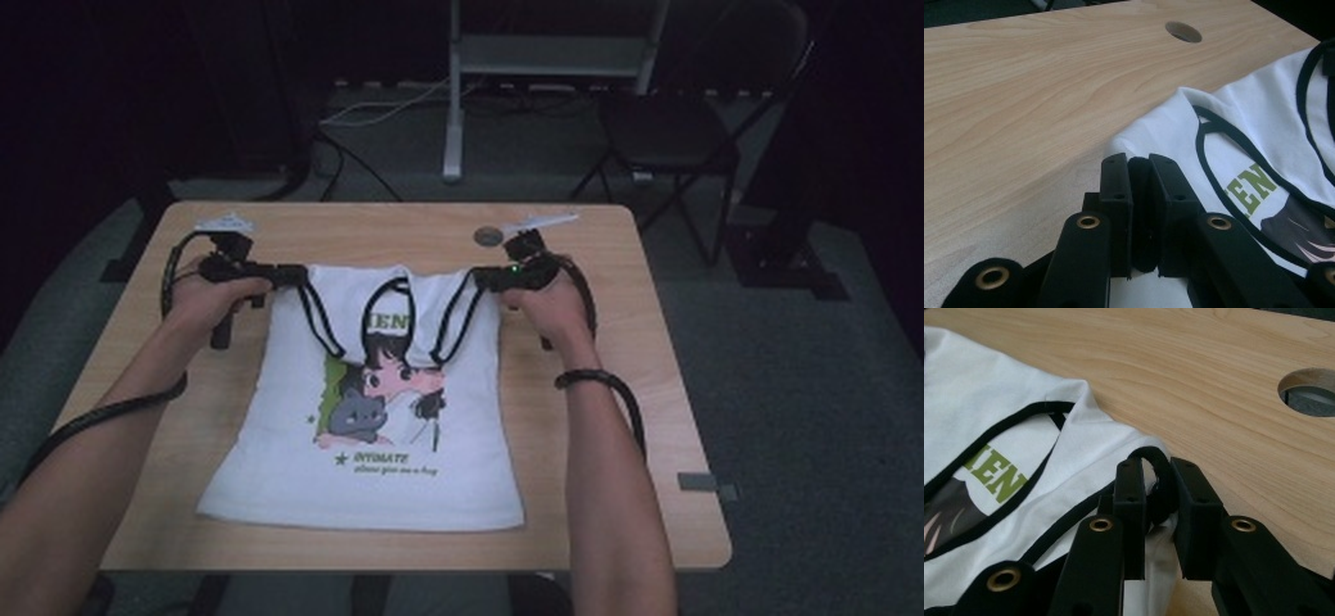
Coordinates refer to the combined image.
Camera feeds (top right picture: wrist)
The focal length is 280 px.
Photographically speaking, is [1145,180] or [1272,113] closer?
[1145,180]

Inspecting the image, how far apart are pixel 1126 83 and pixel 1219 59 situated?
0.145m

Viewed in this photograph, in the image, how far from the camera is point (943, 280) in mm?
120

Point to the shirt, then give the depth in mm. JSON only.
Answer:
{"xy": [1286, 159], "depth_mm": 236}

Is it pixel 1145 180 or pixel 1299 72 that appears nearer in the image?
pixel 1145 180

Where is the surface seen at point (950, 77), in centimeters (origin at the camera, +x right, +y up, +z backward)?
(-13.4, 5.7, -19.8)

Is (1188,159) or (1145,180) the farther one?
(1188,159)

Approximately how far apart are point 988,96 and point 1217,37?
0.301 metres

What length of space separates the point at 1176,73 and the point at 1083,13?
131 mm

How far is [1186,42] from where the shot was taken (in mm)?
338

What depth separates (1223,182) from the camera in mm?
204

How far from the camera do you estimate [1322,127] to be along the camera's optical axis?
251 mm

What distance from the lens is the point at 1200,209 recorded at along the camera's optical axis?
0.075m

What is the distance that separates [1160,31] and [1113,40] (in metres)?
0.076

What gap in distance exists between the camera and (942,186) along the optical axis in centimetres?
14.6

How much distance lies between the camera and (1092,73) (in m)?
0.249

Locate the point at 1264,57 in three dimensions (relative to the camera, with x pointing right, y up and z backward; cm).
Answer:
(17.5, 12.6, -37.5)

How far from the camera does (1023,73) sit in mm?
223
